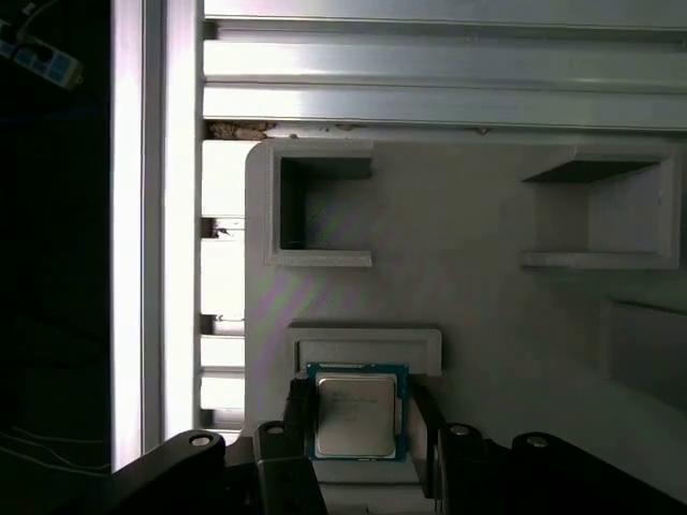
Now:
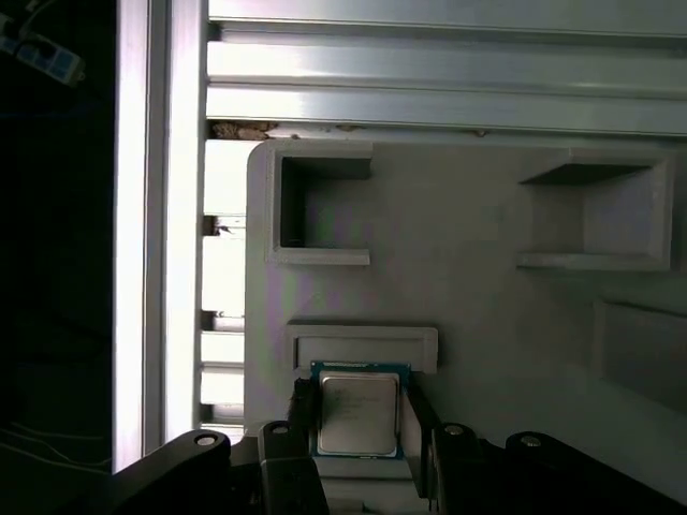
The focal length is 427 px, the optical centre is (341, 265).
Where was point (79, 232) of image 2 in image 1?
[79, 235]
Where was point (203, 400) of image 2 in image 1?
[203, 405]
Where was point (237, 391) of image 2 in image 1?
[238, 395]
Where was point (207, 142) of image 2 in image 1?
[204, 142]
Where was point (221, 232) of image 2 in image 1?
[220, 234]
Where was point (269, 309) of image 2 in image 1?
[270, 312]
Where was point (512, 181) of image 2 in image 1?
[515, 180]
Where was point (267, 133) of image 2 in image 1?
[265, 133]
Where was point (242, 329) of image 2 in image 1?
[242, 333]
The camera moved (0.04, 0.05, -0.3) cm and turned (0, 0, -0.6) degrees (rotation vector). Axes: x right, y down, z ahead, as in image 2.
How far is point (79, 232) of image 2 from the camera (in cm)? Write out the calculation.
In image 1: (79, 235)
Lens distortion: small
With the camera's turn undone = (79, 235) rotated by (0, 0, 0.6) degrees = (79, 232)
Disparity in x = 79 - 79 = 0 px, too small to triangulate
Depth by eye ≈ 100.6 cm
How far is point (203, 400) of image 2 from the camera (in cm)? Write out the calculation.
In image 1: (203, 405)
Lens distortion: small
With the camera's turn undone = (203, 405) rotated by (0, 0, 0.6) degrees = (202, 404)
Disparity in y = 404 - 400 = 4 px, too small to triangulate
Depth by eye ≈ 18.1 cm
